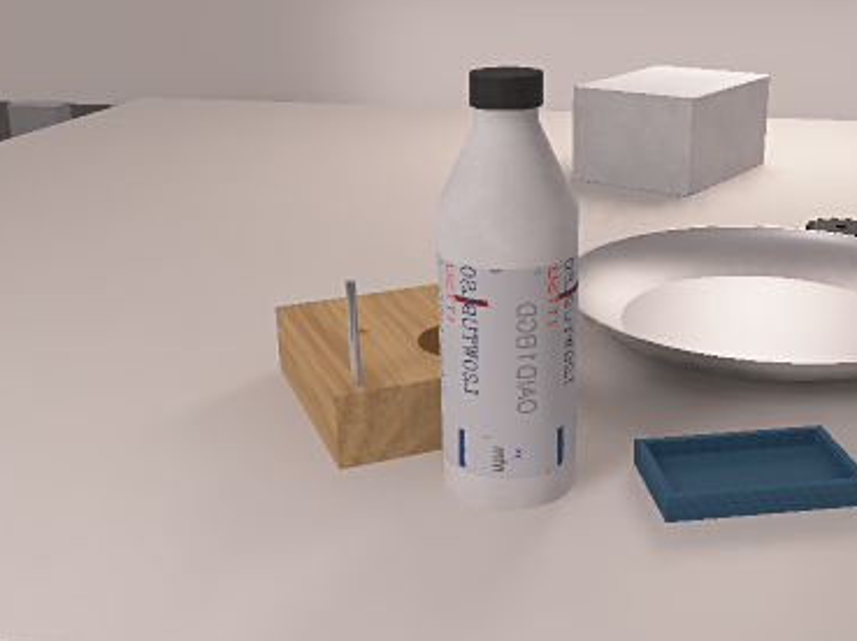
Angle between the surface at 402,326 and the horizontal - 0°
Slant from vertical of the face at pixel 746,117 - 0°
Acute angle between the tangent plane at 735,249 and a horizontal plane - 34°
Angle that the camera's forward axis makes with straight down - 69°
